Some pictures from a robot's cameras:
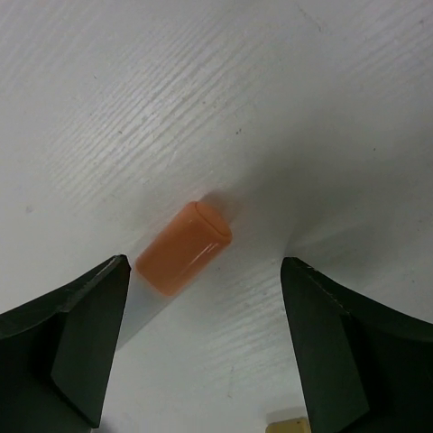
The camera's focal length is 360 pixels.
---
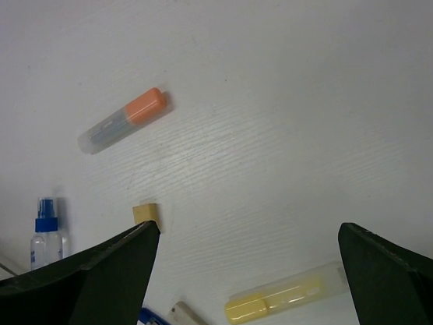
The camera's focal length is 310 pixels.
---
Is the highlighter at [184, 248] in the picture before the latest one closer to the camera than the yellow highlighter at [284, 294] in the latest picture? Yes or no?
Yes.

